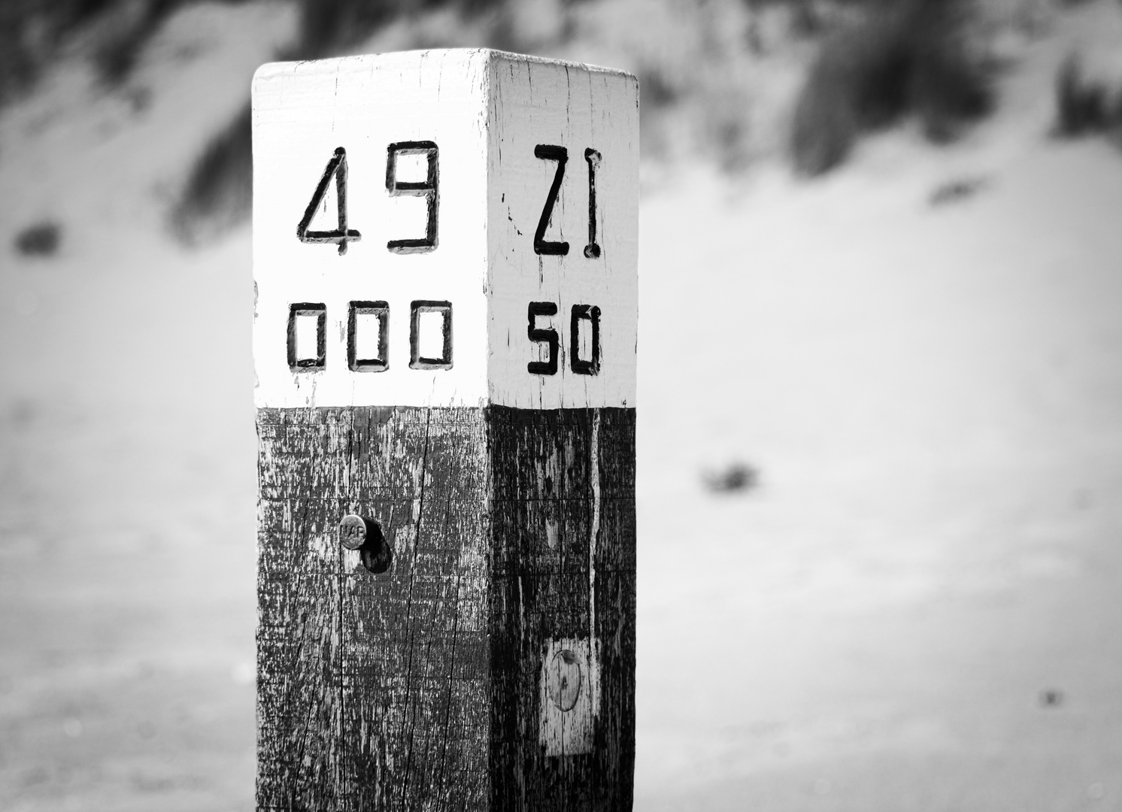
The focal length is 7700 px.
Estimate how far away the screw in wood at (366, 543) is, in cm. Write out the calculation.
Endpoints: (342, 518), (389, 564)
Actual size ≈ 4.9 cm
Apparent size = √((389 - 342)² + (564 - 518)²) = 66 px
Depth = focal length × actual size / apparent size = 7700 × 4.9 / 66 = 571.7 cm
